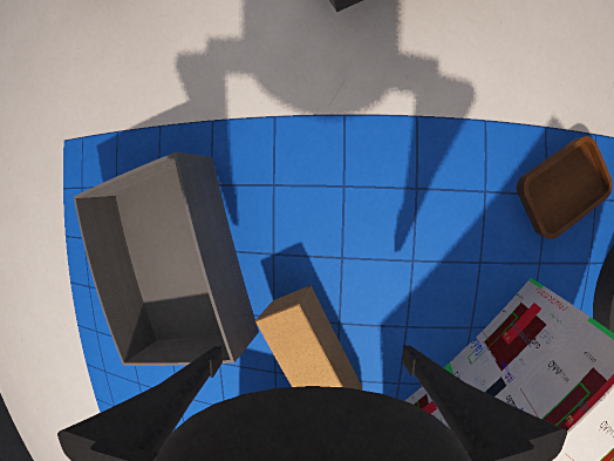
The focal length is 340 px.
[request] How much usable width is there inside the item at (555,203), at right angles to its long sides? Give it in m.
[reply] 0.039
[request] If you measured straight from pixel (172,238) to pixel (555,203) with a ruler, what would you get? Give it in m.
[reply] 0.274
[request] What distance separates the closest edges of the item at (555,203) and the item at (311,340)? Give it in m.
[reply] 0.152
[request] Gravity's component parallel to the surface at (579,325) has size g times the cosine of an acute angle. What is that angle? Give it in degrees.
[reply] 0
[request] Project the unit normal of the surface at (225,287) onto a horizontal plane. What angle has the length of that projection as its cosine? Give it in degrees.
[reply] 0
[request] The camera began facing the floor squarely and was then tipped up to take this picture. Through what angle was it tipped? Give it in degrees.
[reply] 14
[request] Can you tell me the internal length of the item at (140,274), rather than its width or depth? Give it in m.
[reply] 0.126
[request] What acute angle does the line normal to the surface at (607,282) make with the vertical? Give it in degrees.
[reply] 90
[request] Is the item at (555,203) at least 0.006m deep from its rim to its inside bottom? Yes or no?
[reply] Yes.
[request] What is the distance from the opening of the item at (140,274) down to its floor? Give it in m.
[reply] 0.045
